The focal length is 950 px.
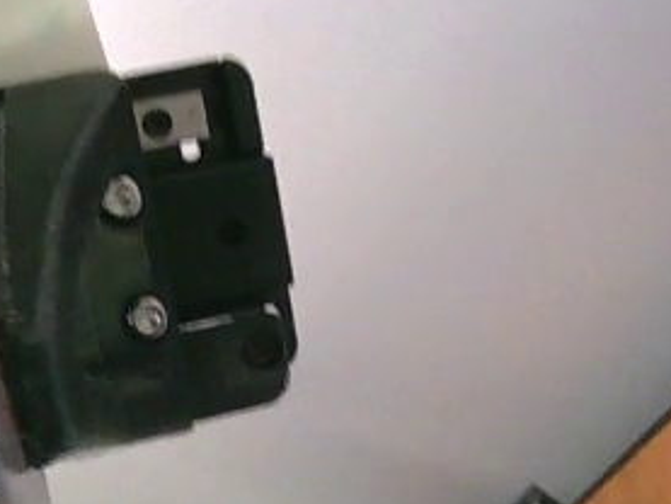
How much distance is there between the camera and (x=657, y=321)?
28.91 inches

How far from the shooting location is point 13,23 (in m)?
0.17

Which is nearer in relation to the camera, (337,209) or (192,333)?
(192,333)

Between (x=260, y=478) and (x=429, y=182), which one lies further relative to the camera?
(x=260, y=478)

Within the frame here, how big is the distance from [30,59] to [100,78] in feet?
0.06

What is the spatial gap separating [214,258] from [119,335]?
3.5 cm

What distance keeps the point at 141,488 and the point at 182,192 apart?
626 mm

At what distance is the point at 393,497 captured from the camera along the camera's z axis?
77.7 centimetres

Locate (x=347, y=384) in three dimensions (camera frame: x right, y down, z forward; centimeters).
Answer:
(0.9, 10.3, 73.8)

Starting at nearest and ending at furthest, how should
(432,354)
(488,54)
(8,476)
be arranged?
(8,476) → (488,54) → (432,354)

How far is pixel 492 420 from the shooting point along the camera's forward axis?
0.76 metres

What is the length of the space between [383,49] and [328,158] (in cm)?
8.1

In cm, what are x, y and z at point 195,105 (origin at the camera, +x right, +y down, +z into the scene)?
(-2.8, -2.8, 19.0)

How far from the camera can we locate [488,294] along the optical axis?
2.360 ft

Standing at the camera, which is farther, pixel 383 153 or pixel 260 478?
pixel 260 478

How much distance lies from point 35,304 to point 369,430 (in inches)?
26.11

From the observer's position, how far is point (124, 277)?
0.16m

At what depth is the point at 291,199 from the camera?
2.258ft

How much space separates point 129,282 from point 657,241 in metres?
0.61

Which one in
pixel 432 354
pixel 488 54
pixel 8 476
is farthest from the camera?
pixel 432 354

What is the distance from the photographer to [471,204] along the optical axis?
696 millimetres

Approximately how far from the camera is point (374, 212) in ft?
2.27

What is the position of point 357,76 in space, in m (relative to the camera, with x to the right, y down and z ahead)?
(0.013, -0.116, 0.661)
